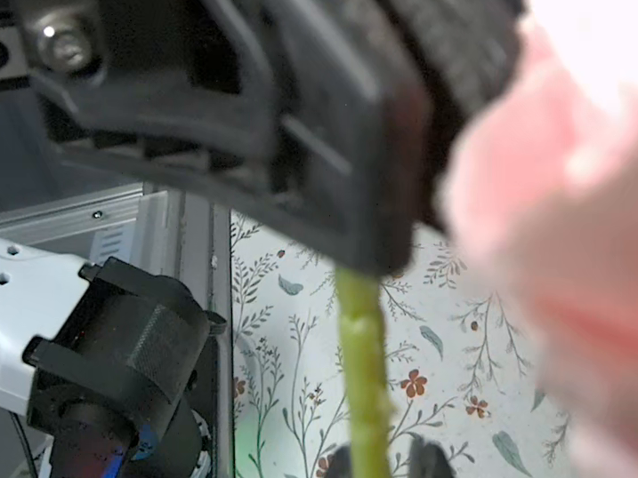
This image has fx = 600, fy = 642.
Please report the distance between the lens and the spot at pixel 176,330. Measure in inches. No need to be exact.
Looks like 14 in.
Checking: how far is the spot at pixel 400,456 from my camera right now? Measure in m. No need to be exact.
0.41 m from the camera.
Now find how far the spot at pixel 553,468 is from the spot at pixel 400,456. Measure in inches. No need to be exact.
I get 4 in.
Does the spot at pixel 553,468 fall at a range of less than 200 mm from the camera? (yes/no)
no
